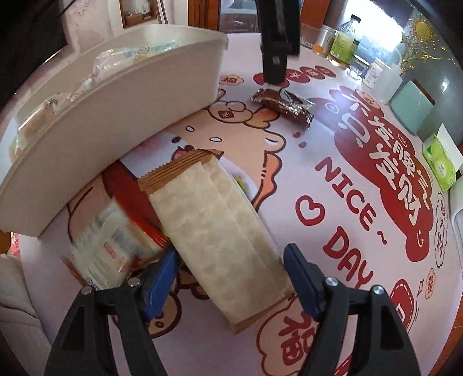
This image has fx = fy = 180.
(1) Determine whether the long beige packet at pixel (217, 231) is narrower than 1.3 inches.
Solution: no
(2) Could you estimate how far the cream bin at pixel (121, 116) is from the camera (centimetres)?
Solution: 11.4 centimetres
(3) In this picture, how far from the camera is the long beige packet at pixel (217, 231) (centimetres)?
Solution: 10.5 centimetres
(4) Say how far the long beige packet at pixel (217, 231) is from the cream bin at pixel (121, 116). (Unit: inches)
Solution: 4.8 inches
